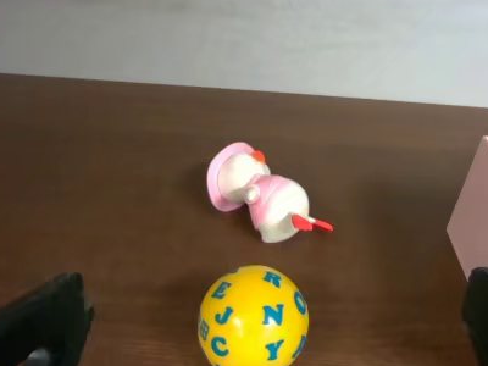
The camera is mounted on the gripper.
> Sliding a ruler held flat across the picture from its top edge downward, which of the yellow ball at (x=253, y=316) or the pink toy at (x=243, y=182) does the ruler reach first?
the pink toy
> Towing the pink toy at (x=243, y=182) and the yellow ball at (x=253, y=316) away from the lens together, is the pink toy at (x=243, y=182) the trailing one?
no
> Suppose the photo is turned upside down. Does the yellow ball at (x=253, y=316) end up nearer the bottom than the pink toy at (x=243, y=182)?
no
